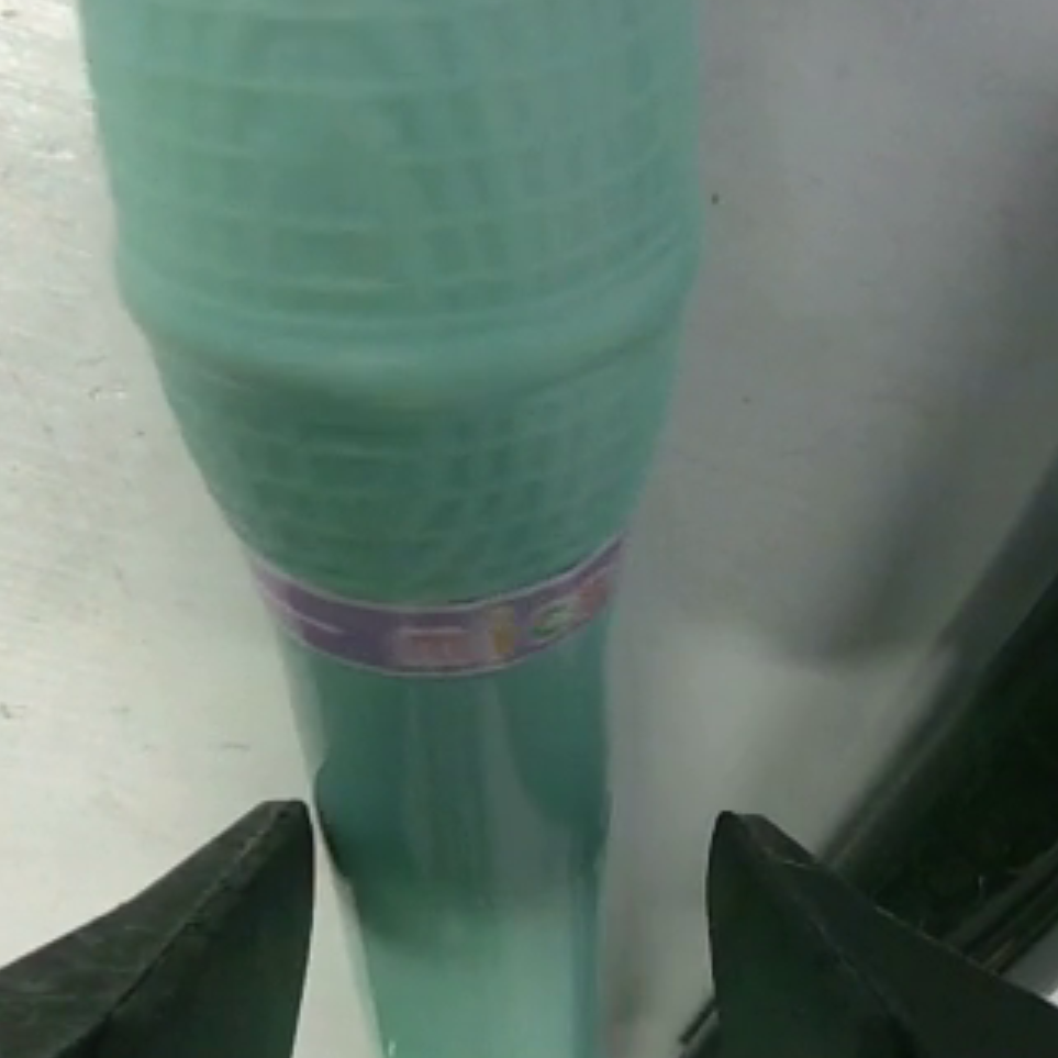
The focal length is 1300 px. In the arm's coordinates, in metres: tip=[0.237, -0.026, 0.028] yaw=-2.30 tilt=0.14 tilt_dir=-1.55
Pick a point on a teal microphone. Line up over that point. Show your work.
Teal microphone: pixel (397, 110)
Going straight down, the gripper lands at: (508, 837)
Error right in the image ≈ -0.007 m
Error up in the image ≈ 0.086 m
Image right, in the arm's axes = (cos(yaw), sin(yaw)) = (cos(-2.30), sin(-2.30)) = (-0.666, -0.746)
Image up, in the arm's axes = (-sin(yaw), cos(yaw)) = (0.746, -0.666)
Move = error right * image right + error up * image up = -0.007 * (-0.666, -0.746) + 0.086 * (0.746, -0.666) = (0.069, -0.052) m
Target = tip + move = (0.237, -0.026) + (0.069, -0.052) = (0.306, -0.078) m
Length of the move = sqrt(0.069^2 + (-0.052)^2) = 0.086 m
Already lined up (within 0.02 m)? 0.086 >= 0.02, so no
